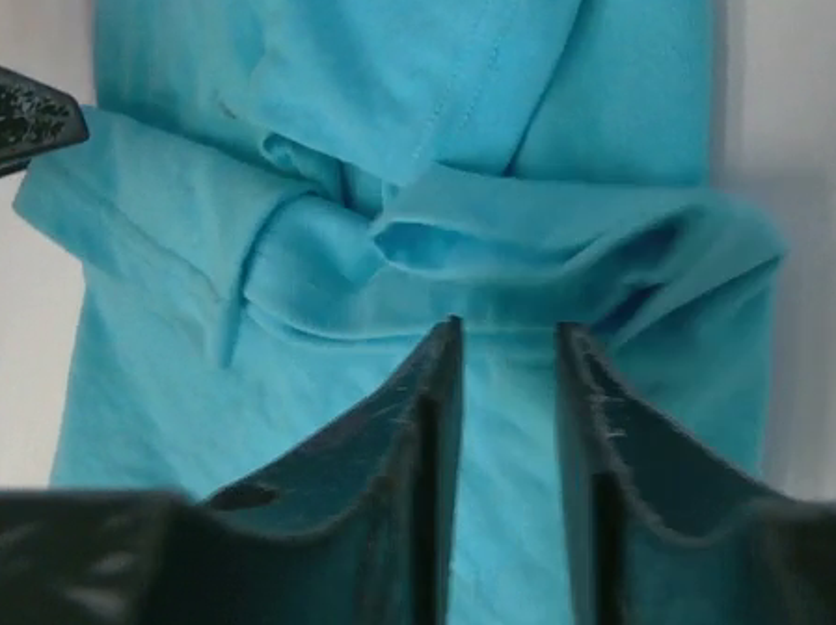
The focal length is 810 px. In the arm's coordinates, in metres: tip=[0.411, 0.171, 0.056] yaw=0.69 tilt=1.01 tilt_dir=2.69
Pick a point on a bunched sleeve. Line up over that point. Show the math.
Bunched sleeve: at (563, 244)
Spot straight below the gripper: (604, 321)
Error right in the picture: about 0.001 m
Error up in the picture: about 0.017 m
Picture right, in the arm's axes = (cos(yaw), sin(yaw)) = (cos(0.69), sin(0.69)) = (0.771, 0.637)
Picture up, in the arm's axes = (-sin(yaw), cos(yaw)) = (-0.637, 0.771)
Move = error right * picture right + error up * picture up = 0.001 * (0.771, 0.637) + 0.017 * (-0.637, 0.771) = (-0.010, 0.014) m
New position = tip + move = (0.411, 0.171) + (-0.010, 0.014) = (0.401, 0.185) m
Length of the move = sqrt((-0.010)^2 + 0.014^2) = 0.017 m
Already lined up (within 0.02 m)? 0.017 < 0.02, so yes
